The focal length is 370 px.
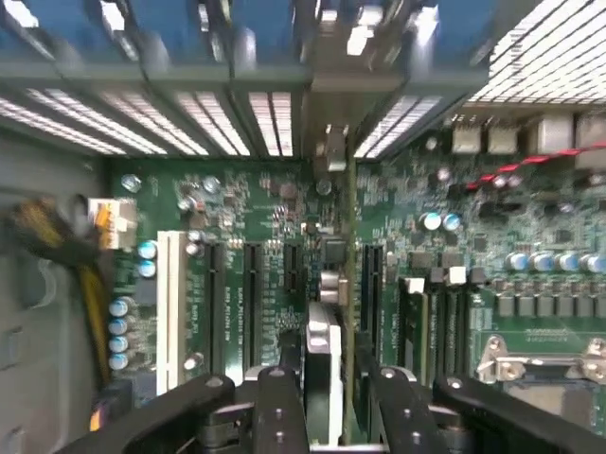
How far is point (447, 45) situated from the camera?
83 millimetres

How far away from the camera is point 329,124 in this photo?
121 mm

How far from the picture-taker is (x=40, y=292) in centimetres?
14.9

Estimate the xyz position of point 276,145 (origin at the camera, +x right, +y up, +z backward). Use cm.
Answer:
(-1.1, 3.8, -16.2)

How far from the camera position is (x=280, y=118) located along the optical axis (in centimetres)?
12.1

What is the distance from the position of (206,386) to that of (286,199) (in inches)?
4.53

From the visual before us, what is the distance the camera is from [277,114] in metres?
0.117

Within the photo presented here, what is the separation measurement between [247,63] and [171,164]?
12.2cm

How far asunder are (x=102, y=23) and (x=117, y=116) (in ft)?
0.147

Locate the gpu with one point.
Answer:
(351, 273)

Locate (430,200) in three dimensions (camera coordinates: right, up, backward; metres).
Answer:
(0.068, 0.017, -0.197)

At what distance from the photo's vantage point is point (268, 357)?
0.196 meters

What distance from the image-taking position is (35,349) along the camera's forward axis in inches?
5.88

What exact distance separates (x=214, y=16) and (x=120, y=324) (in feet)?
0.525

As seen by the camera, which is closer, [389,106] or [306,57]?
[306,57]

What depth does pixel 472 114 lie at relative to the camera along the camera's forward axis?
0.567 feet

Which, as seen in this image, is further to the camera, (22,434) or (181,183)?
(181,183)

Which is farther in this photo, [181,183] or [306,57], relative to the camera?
[181,183]
